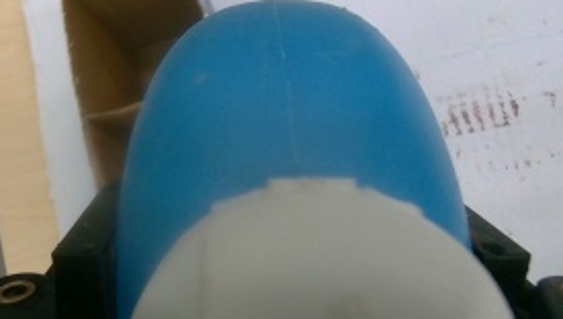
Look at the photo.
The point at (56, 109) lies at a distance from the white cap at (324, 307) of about 49 cm.
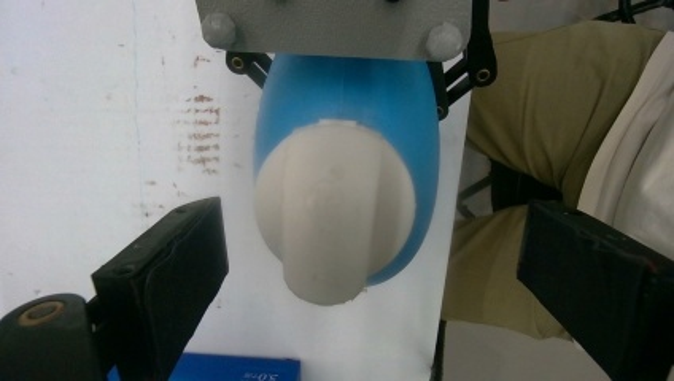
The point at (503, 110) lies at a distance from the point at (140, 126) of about 39 cm.
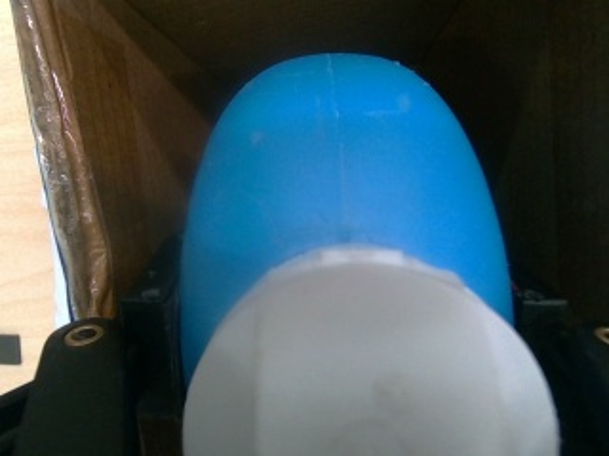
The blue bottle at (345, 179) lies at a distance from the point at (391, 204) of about 1 cm.
